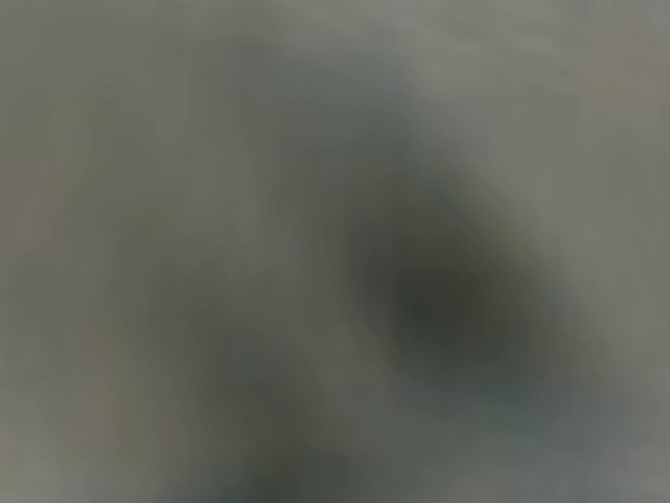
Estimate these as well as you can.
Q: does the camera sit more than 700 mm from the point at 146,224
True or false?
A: False
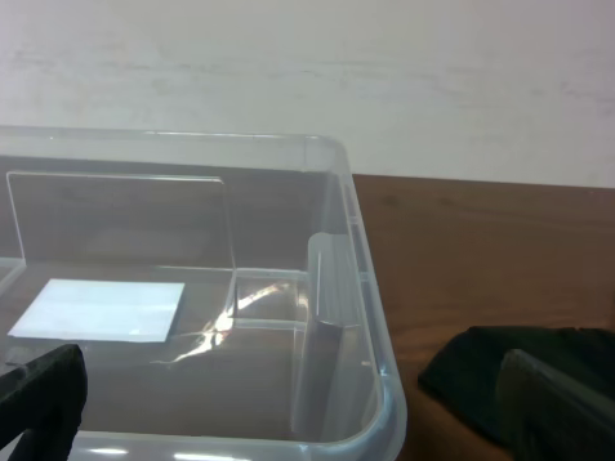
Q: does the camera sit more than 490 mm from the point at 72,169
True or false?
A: False
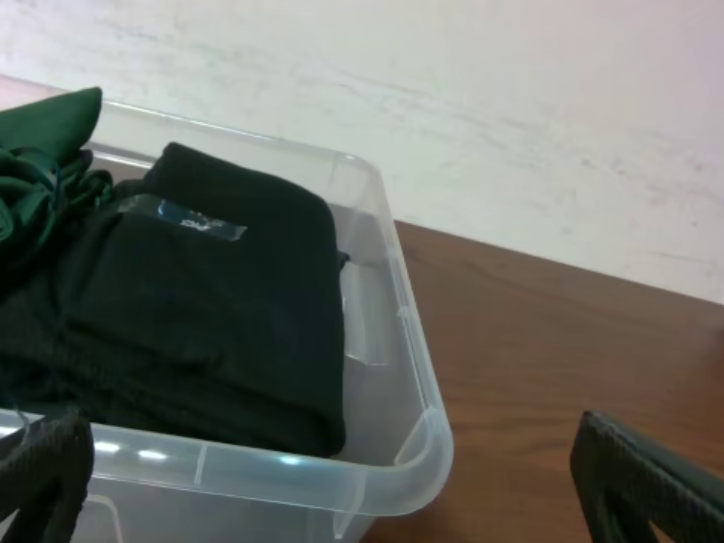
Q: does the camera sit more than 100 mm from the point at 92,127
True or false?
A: True
